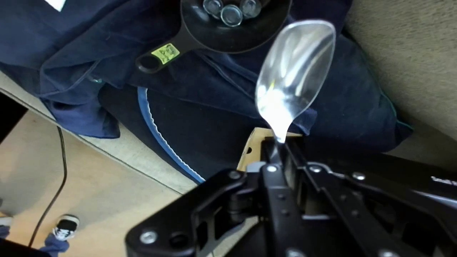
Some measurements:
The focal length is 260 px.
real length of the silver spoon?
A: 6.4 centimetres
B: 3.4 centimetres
A

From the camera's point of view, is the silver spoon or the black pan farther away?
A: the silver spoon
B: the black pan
B

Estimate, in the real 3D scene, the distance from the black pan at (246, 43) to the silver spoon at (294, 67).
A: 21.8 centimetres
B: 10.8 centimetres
B

